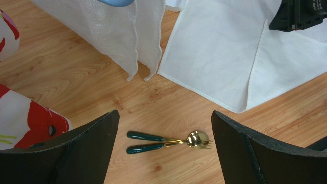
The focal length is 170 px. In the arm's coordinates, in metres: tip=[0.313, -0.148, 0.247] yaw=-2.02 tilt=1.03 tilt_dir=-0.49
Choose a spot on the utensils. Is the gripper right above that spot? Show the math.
Utensils: pixel (157, 138)
Spot straight below the gripper: (158, 117)
Gap right in the image ≈ -0.002 m
Gap up in the image ≈ -0.048 m
Image right, in the arm's axes = (cos(yaw), sin(yaw)) = (cos(-2.02), sin(-2.02)) = (-0.434, -0.901)
Image up, in the arm's axes = (-sin(yaw), cos(yaw)) = (0.901, -0.434)
Move = gap right × image right + gap up × image up = -0.002 × (-0.434, -0.901) + (-0.048) × (0.901, -0.434) = (-0.042, 0.023) m
Target = tip + move = (0.313, -0.148) + (-0.042, 0.023) = (0.271, -0.125) m
Length of the move = √((-0.042)² + 0.023²) = 0.048 m
Lined up (within 0.02 m)? 0.048 ≥ 0.02, so no
